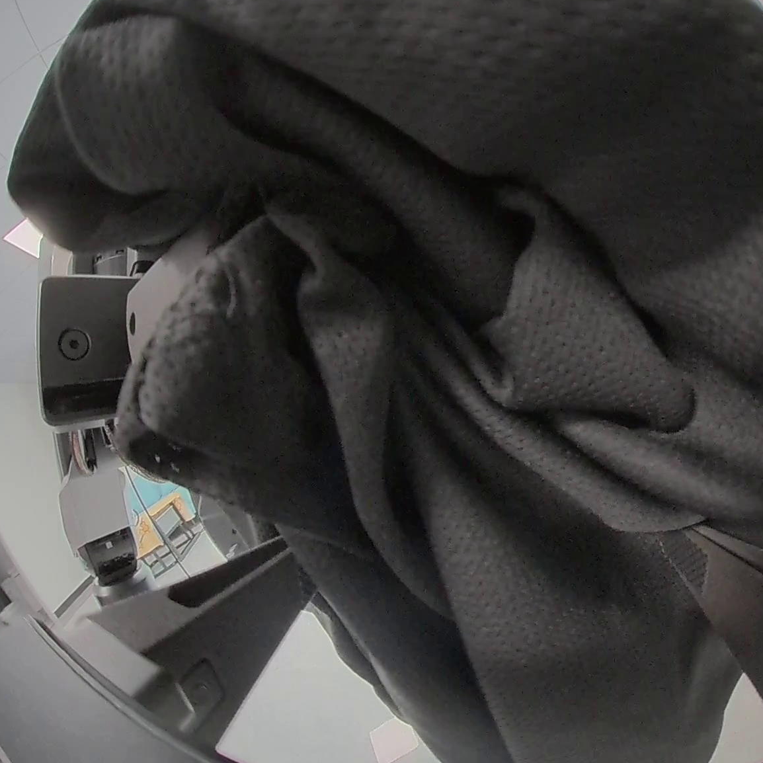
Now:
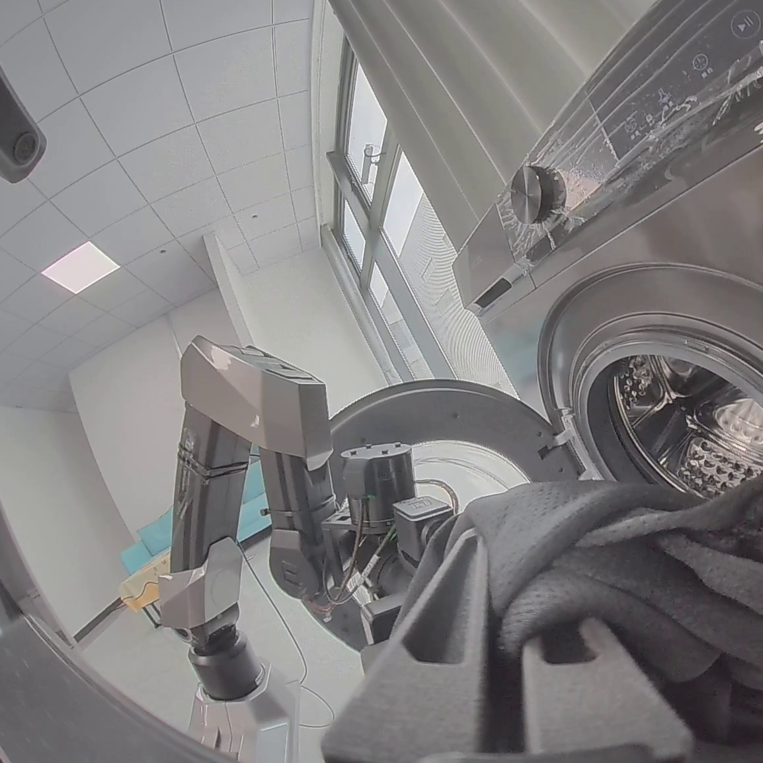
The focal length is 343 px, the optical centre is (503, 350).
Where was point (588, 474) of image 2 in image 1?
hidden
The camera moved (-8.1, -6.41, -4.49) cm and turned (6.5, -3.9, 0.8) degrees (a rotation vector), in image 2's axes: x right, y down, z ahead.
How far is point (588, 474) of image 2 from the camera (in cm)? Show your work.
Match in image 1: hidden, so can't triangulate
Depth ~ 51.2 cm
